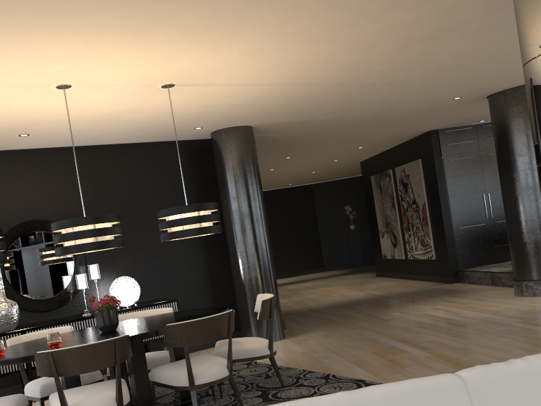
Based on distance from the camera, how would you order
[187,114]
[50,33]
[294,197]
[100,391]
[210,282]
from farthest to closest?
[294,197] → [210,282] → [187,114] → [100,391] → [50,33]

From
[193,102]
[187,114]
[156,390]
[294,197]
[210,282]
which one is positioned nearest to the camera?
[156,390]

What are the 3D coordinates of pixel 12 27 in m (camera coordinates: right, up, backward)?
(-1.49, 1.01, -3.60)

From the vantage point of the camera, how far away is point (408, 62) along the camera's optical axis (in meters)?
6.01

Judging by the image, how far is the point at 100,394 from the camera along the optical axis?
13.4 ft

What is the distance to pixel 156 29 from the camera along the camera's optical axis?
403 cm

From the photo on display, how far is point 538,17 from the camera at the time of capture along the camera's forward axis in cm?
356

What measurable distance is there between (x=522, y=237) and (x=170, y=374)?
5.62 meters

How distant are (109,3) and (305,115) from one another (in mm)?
4498

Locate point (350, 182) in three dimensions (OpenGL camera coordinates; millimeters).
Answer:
(2437, 611, -19054)

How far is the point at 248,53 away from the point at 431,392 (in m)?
3.53

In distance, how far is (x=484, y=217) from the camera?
11.2 metres

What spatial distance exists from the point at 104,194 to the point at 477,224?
6.80 meters

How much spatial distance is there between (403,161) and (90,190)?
6.98m

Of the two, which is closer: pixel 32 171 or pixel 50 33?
pixel 50 33

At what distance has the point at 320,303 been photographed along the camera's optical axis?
11.0 m

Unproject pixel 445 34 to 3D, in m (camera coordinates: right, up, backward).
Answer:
(1.43, 1.37, -5.29)

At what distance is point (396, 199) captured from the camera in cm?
1295

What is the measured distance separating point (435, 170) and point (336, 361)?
5.98 m

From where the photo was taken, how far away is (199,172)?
8.15 meters

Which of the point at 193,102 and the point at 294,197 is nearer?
the point at 193,102

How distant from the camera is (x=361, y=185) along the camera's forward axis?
19.0 meters

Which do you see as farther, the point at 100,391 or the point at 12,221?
the point at 12,221
